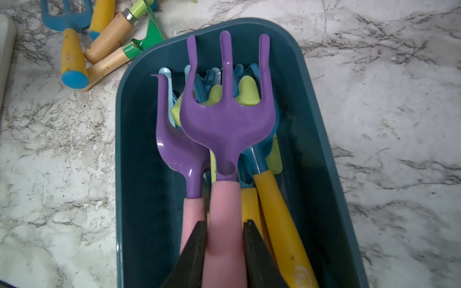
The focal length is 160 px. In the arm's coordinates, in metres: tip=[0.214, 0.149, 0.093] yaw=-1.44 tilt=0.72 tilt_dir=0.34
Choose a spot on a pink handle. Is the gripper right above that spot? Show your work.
Pink handle: at (225, 216)
Spot straight below the gripper: (225, 231)
Error right in the image ≈ 0.002 m
Error up in the image ≈ 0.011 m
Image right, in the arm's axes = (cos(yaw), sin(yaw)) = (cos(-1.44), sin(-1.44)) = (0.130, -0.991)
Image up, in the arm's axes = (-sin(yaw), cos(yaw)) = (0.991, 0.130)
Move = error right × image right + error up × image up = 0.002 × (0.130, -0.991) + 0.011 × (0.991, 0.130) = (0.011, -0.001) m
Goal = tip + move = (0.214, 0.149) + (0.011, -0.001) = (0.225, 0.148) m
Distance to move = √(0.011² + (-0.001)²) = 0.011 m
Lined up (within 0.02 m)? 0.011 < 0.02, so yes
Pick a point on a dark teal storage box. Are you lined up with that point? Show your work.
Dark teal storage box: at (120, 150)
Spot straight below the gripper: (225, 231)
Error right in the image ≈ -0.097 m
Error up in the image ≈ 0.051 m
Image right, in the arm's axes = (cos(yaw), sin(yaw)) = (cos(-1.44), sin(-1.44)) = (0.130, -0.991)
Image up, in the arm's axes = (-sin(yaw), cos(yaw)) = (0.991, 0.130)
Move = error right × image right + error up × image up = -0.097 × (0.130, -0.991) + 0.051 × (0.991, 0.130) = (0.038, 0.103) m
Goal = tip + move = (0.214, 0.149) + (0.038, 0.103) = (0.252, 0.252) m
Distance to move = √(0.038² + 0.103²) = 0.110 m
Lined up (within 0.02 m)? 0.110 ≥ 0.02, so no
